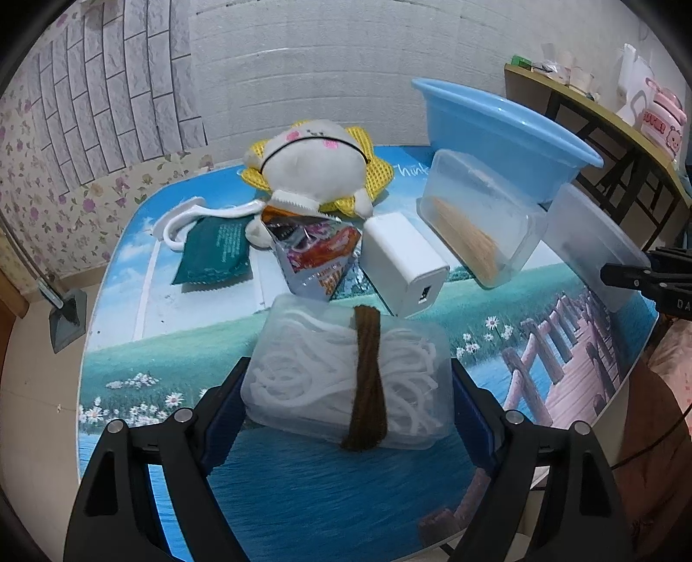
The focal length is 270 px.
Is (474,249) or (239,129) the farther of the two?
(239,129)

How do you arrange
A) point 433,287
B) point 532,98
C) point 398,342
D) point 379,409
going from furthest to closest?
point 532,98 > point 433,287 > point 398,342 > point 379,409

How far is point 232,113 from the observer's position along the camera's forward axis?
536 millimetres

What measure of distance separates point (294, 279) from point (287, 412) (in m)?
0.074

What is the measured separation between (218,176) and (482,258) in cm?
27.2

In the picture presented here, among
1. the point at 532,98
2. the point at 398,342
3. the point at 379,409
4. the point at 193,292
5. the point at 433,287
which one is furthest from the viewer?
the point at 532,98

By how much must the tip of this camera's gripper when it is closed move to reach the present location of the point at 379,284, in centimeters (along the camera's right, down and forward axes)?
(1.7, -3.7, 1.4)

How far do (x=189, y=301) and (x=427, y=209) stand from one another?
18.2 cm

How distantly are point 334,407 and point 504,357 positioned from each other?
0.105 meters

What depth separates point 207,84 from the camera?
448mm

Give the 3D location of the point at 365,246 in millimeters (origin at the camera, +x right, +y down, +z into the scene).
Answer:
(9, -23, 143)

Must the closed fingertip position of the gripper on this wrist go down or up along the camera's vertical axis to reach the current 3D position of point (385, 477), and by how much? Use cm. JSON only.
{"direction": "down", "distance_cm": 4.6}

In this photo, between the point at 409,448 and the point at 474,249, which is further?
the point at 474,249

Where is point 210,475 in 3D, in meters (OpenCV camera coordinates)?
(-0.062, 0.084, 0.086)

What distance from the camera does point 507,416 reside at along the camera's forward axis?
6.5cm

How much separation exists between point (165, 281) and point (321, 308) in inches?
5.11

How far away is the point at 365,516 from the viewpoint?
0.263ft

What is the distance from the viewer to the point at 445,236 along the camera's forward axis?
181 mm

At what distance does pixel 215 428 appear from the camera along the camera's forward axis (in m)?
0.064

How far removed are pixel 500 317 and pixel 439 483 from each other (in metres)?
0.104

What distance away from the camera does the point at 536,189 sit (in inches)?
8.26

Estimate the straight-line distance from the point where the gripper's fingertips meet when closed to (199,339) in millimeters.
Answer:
84

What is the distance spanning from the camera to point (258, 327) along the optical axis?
13.8cm

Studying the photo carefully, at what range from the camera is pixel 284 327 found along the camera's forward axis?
10.0cm

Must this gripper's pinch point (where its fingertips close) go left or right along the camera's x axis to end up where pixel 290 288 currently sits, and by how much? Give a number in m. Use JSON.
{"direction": "left", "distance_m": 0.031}

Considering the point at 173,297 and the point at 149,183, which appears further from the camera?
the point at 149,183

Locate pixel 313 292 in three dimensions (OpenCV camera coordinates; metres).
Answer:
(-0.018, 0.002, 0.140)
